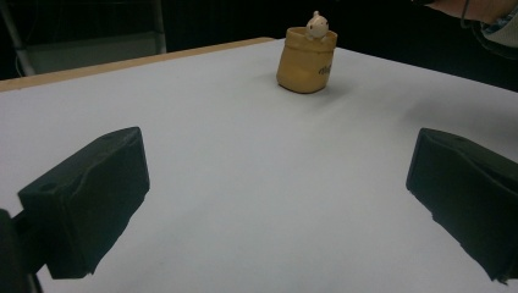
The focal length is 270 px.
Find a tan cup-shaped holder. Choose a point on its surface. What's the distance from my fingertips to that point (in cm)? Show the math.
Where the fingertips would meet: pixel (282, 151), depth ≈ 11.2 cm
Tan cup-shaped holder: pixel (306, 59), depth ≈ 36.3 cm
Ahead = object depth - fingertip depth = 36.3 - 11.2 = 25.1 cm
Right of the fingertips ≈ 5.4 cm
Down from the fingertips ≈ -12.2 cm
Distance = √(ahead² + right² + down²) = √(25.1² + 5.4² + (-12.2)²) = 28.4 cm
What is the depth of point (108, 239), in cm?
6.8
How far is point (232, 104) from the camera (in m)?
0.342
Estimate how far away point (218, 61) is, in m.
0.481
